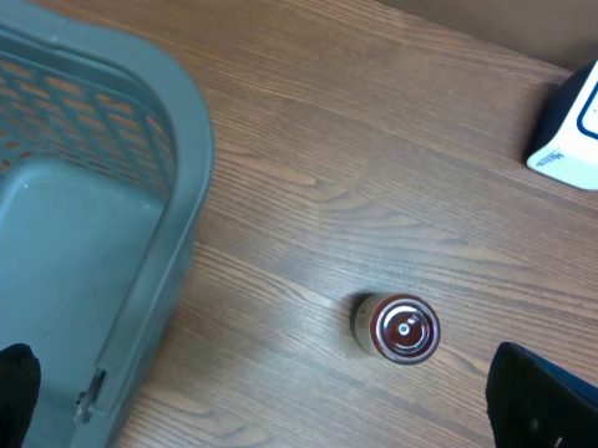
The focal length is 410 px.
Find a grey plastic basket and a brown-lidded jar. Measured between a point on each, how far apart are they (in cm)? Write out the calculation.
Grey plastic basket: pixel (31, 141), depth ≈ 41.0 cm
Brown-lidded jar: pixel (394, 322), depth ≈ 36.4 cm
Offset across the image ≈ 39.3 cm
Depth offset = 41.0 - 36.4 = 4.6 cm
Straight-line distance = √(offset across the image² + depth offset²) = √(39.3² + 4.6²) = 39.6 cm
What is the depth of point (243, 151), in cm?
48.7
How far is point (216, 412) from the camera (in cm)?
43.5
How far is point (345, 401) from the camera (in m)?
0.435
